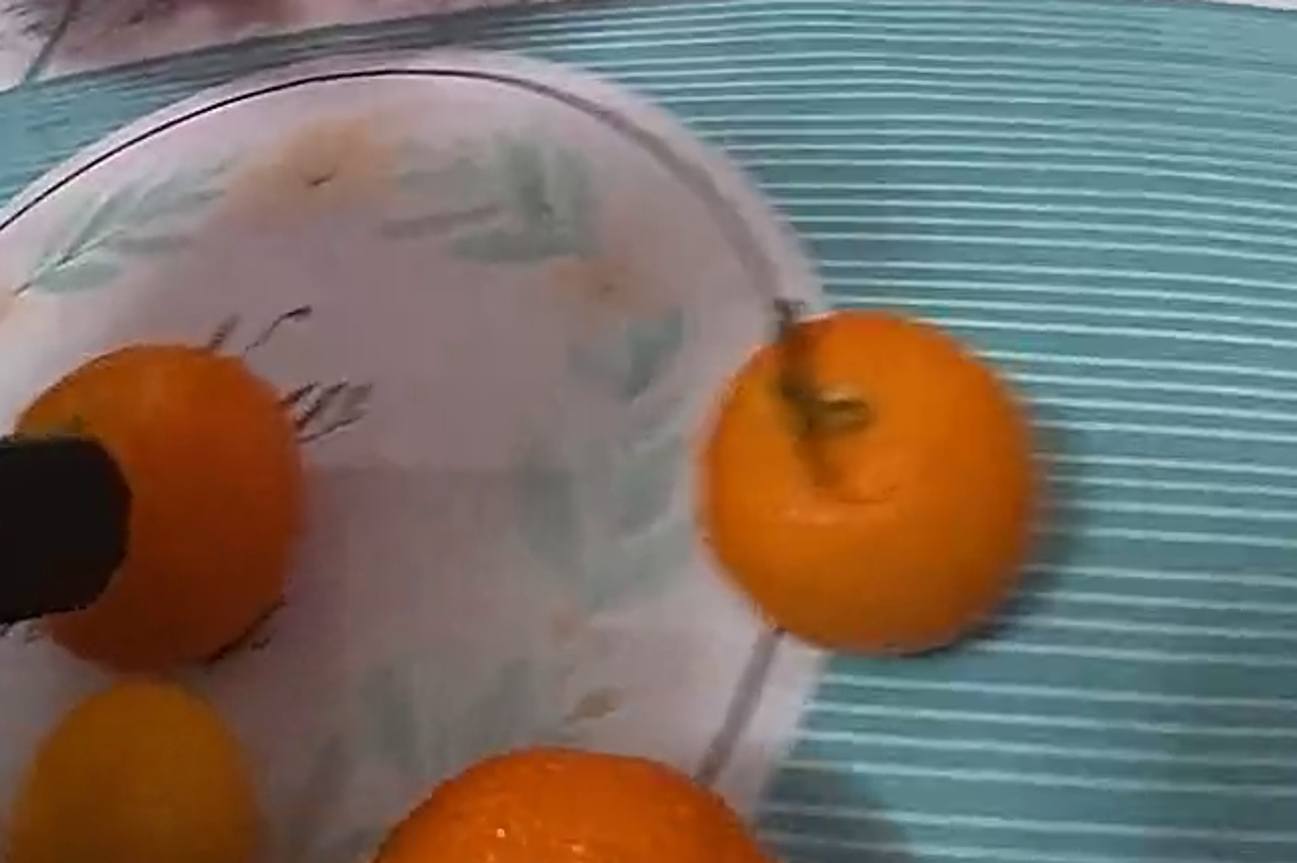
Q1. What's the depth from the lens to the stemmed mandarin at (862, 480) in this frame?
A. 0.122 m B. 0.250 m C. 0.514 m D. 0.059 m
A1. A

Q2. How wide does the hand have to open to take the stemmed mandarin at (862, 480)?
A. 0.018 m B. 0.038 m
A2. B

